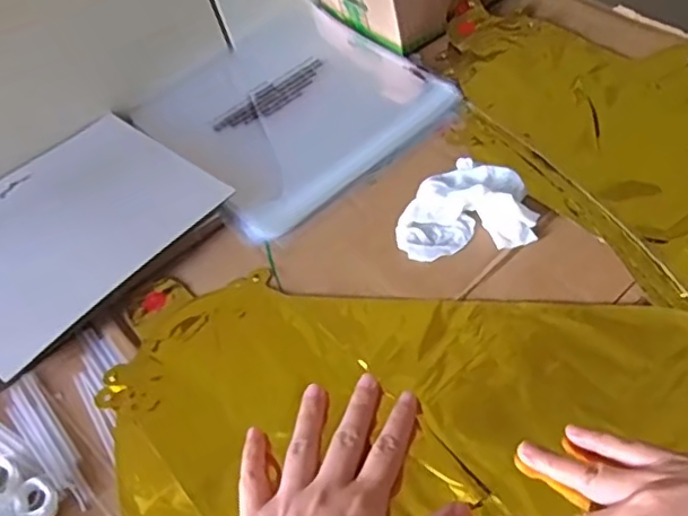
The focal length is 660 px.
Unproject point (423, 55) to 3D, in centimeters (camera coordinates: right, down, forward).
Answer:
(7.4, -18.6, 60.6)

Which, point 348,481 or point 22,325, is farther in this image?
point 22,325

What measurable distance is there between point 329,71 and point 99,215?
0.30 m

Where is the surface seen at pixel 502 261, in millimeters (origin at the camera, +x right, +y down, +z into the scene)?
(109, 2, 446)

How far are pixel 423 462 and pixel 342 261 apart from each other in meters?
0.16

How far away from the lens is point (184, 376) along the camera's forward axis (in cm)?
44.1

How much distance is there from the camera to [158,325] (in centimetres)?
47.1

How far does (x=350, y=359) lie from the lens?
423 mm

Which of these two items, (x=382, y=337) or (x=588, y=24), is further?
(x=588, y=24)

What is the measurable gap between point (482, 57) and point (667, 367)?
1.035 feet

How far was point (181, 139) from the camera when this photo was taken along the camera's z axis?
0.68 metres

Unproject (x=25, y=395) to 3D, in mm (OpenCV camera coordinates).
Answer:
(-202, 89, 459)

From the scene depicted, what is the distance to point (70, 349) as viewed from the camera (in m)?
0.48

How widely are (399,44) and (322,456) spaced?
0.38m

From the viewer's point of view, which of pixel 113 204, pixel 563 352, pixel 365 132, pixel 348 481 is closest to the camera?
pixel 348 481

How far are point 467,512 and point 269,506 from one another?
10.6 cm

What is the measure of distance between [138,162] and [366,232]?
0.20m

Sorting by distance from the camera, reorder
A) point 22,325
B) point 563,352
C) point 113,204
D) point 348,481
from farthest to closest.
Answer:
point 113,204, point 22,325, point 563,352, point 348,481

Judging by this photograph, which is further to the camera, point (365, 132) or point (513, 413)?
point (365, 132)

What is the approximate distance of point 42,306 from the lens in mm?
493

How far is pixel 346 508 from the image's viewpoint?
0.34 meters

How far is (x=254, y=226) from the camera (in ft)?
1.66

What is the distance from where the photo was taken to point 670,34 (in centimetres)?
55.0
